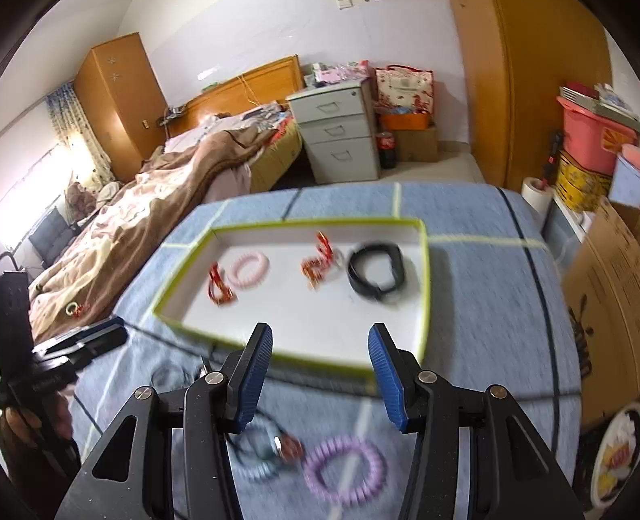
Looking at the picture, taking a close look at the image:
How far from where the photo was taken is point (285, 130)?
1.217m

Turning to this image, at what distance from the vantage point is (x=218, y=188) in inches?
30.94

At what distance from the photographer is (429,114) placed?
3.972 ft

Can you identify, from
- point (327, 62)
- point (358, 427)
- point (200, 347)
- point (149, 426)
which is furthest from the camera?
point (327, 62)

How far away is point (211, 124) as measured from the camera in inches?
60.78

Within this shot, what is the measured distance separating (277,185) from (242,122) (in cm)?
50.2

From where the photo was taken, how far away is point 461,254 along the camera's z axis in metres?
0.226

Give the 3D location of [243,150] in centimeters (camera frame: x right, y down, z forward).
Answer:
(-36.9, -53.5, 108.9)

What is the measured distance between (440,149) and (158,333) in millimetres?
1824

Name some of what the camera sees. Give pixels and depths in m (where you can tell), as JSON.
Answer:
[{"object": "purple coil band", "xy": [344, 470]}, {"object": "charm", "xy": [290, 448], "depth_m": 0.133}, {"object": "shallow green-rimmed box", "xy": [424, 287], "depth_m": 0.182}, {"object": "pink coil band", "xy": [248, 270]}, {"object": "black band", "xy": [374, 271]}]

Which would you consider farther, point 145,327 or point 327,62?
point 327,62

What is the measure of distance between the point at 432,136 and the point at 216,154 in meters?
1.206

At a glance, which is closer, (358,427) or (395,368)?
(395,368)

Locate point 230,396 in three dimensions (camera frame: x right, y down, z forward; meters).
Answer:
(-0.028, 0.043, 0.067)

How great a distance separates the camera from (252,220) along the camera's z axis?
0.376 metres

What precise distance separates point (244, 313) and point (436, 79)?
5.594 feet

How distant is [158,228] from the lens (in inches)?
25.34

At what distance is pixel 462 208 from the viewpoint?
272 millimetres
